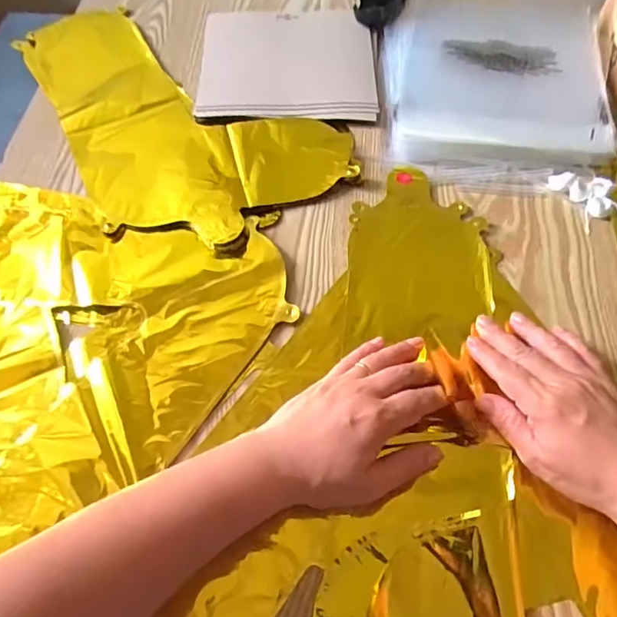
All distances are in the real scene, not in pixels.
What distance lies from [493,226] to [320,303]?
17.8 cm

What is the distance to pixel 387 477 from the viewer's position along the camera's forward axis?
0.327 meters

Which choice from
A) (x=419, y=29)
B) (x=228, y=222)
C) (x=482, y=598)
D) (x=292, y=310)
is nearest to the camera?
(x=482, y=598)

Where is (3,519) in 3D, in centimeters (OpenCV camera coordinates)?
(-20.8, 14.4, 34.3)

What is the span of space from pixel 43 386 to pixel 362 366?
0.245 meters

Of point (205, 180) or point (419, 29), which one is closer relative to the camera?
point (205, 180)

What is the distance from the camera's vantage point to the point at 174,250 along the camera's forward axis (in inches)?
18.05

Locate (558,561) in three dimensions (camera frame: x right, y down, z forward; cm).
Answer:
(16.3, 16.5, 32.8)

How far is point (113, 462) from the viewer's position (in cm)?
36.5

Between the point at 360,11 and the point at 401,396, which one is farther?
the point at 360,11

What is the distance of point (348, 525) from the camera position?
0.339m

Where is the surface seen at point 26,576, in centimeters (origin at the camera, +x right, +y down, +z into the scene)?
(-13.4, 12.8, 23.9)

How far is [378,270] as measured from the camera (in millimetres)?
444

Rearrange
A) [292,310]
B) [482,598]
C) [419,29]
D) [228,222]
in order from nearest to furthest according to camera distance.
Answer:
[482,598] < [292,310] < [228,222] < [419,29]

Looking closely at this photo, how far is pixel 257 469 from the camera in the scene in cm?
31.2

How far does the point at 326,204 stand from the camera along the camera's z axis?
48.8cm

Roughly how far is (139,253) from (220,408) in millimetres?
170

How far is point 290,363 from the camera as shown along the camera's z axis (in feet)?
1.320

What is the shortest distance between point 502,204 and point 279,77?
29.0 cm

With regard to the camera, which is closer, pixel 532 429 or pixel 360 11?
pixel 532 429

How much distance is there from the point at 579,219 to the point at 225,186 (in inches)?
13.15

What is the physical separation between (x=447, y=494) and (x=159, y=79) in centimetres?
53.5

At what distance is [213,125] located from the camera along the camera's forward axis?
543mm
